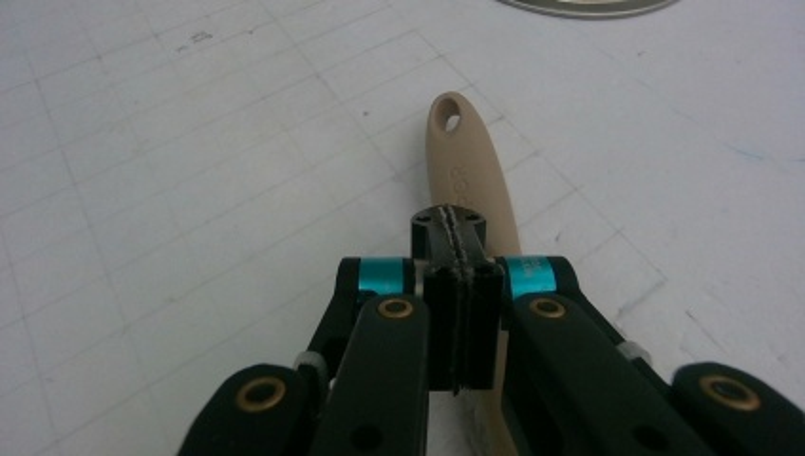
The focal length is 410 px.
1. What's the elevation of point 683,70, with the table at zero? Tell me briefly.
It's 0 mm up.
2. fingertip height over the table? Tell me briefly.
I'd estimate 17 mm.
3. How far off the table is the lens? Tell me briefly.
The camera is at 121 mm.
